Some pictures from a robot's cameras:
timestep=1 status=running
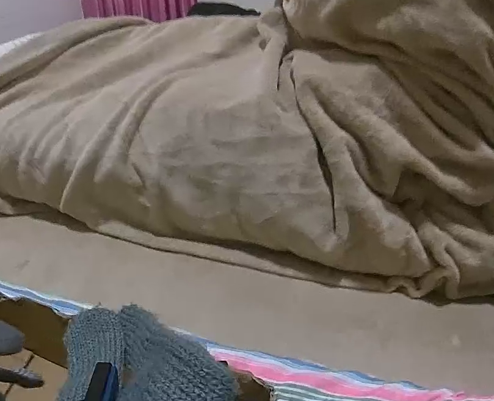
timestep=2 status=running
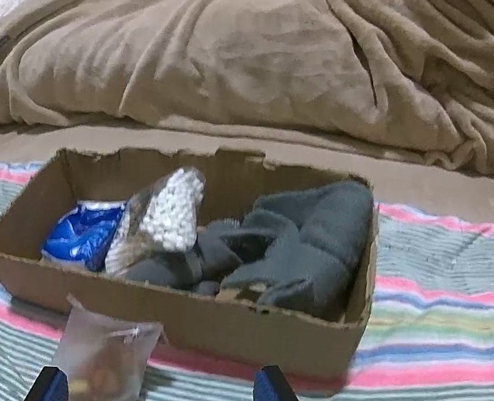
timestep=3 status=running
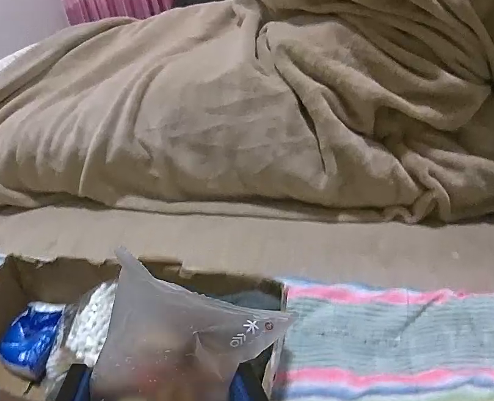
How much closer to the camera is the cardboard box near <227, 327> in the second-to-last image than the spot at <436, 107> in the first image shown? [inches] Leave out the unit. 6.4
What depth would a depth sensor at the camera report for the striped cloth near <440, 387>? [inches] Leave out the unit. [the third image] 9.0
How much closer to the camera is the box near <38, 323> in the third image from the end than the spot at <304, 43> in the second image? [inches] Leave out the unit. 7.7
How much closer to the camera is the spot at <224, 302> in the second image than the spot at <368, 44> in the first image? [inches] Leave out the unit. 8.1
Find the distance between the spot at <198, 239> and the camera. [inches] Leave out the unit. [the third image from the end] 16.9
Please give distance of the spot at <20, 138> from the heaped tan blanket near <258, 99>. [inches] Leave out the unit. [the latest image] 13.8
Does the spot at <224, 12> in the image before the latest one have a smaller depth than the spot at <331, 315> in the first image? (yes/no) no
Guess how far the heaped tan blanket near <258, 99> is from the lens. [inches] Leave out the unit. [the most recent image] 17.1
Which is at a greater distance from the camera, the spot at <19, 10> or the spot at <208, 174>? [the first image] spot at <19, 10>
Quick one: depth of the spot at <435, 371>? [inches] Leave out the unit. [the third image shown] 9.7
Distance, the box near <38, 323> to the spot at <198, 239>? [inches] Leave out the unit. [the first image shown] 8.9
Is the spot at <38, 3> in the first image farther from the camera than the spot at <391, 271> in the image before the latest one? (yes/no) yes
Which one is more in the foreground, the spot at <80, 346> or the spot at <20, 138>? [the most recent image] spot at <80, 346>
